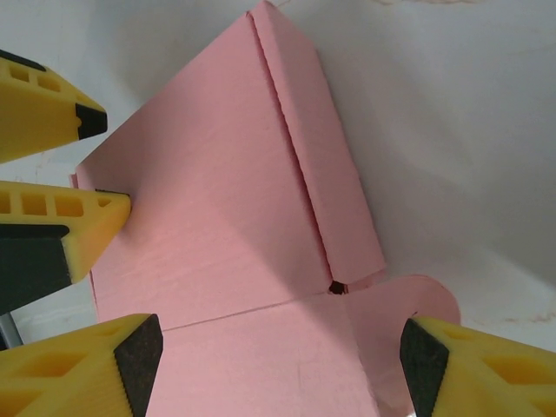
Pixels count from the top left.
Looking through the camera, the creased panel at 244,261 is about 122 mm away.
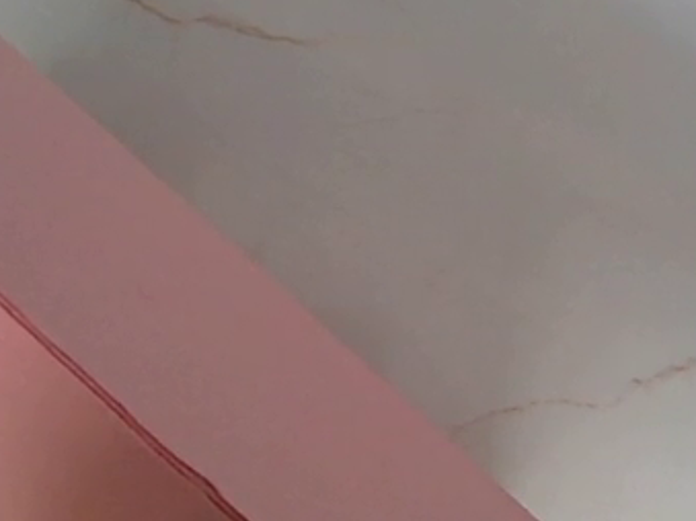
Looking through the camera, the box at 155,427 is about 86 mm away.
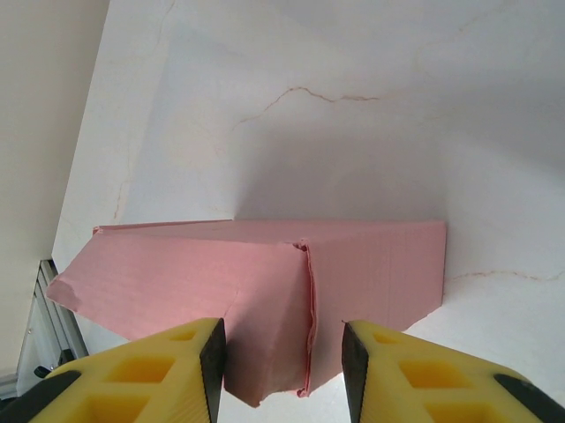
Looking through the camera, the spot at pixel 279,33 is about 246 mm away.
